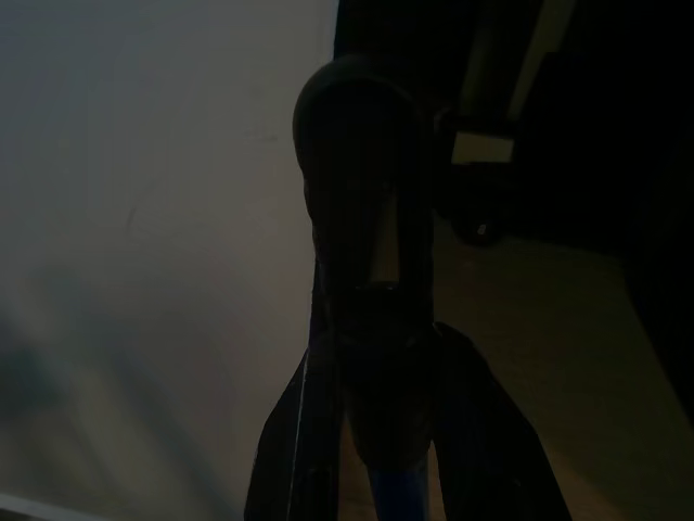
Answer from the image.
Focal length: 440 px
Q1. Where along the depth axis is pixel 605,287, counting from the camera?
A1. 833 mm.

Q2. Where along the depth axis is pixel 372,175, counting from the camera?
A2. 73 mm.

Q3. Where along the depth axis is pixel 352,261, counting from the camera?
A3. 83 mm.

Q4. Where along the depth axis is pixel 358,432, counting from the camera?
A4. 100 mm.

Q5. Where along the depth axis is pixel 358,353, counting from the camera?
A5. 87 mm.

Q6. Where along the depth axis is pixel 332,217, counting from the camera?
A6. 77 mm.

